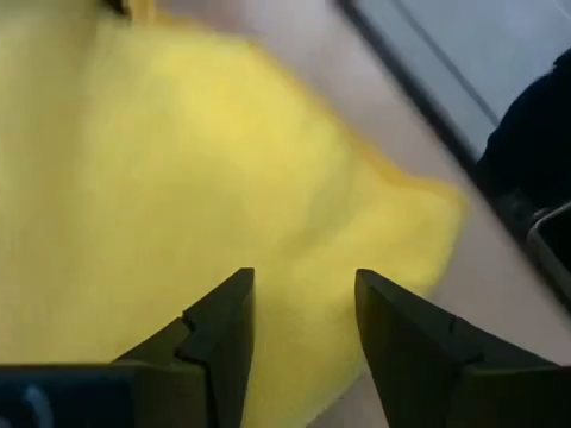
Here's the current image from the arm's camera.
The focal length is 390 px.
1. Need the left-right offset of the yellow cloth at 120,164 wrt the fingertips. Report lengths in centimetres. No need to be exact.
Approximately 6 cm left.
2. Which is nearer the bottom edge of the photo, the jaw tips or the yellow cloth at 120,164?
The jaw tips are closer to the bottom edge than the yellow cloth at 120,164.
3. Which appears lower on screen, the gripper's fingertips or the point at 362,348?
In the camera image, the point at 362,348 appears lower than the gripper's fingertips.
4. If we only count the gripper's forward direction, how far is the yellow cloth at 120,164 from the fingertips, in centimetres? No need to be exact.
About 3 cm.
